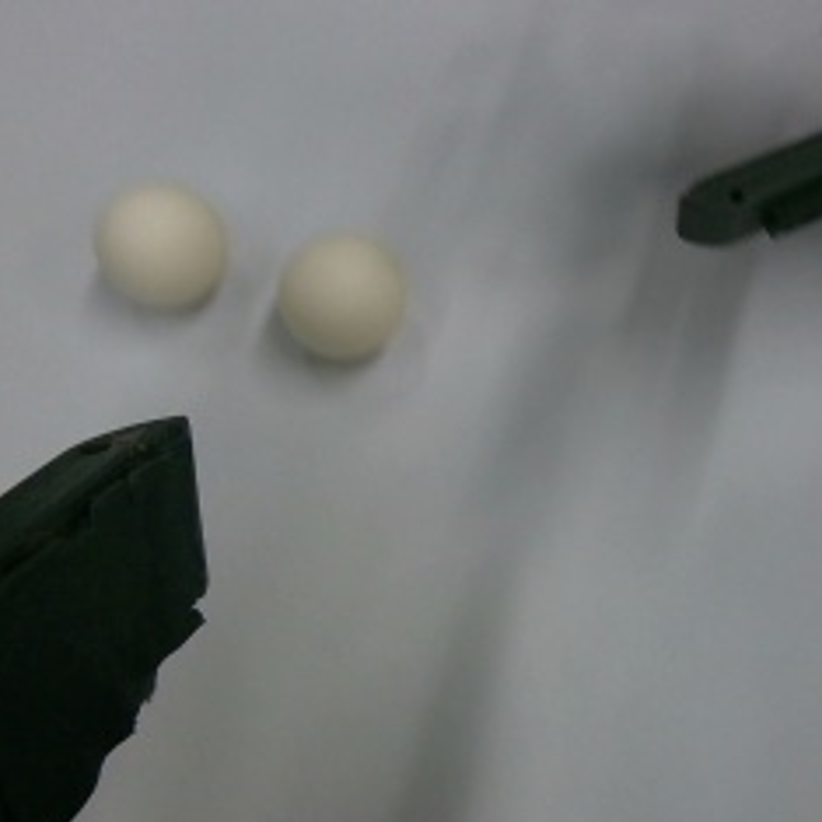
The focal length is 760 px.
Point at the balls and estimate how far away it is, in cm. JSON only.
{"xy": [162, 246], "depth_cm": 23.3}
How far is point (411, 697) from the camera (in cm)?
22.5
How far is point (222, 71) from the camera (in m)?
0.298
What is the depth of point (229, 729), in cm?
21.9
